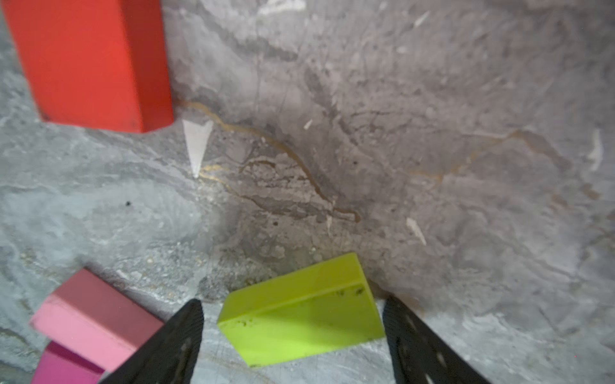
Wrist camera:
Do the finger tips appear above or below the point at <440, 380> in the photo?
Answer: The finger tips appear above the point at <440, 380> in the photo.
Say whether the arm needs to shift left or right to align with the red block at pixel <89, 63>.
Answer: Left for the red block at pixel <89, 63>.
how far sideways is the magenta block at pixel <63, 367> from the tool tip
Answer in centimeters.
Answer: Roughly 11.6 cm to the left.
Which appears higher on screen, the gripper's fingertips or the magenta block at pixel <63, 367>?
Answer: The gripper's fingertips are higher in the picture.
